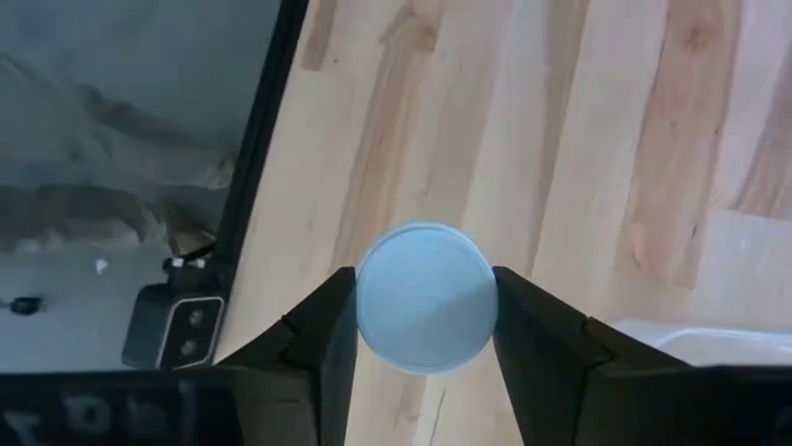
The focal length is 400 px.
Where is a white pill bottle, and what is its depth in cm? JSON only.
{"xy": [426, 297], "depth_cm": 9.8}
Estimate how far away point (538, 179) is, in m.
0.246
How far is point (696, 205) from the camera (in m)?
0.229
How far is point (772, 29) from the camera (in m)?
0.233
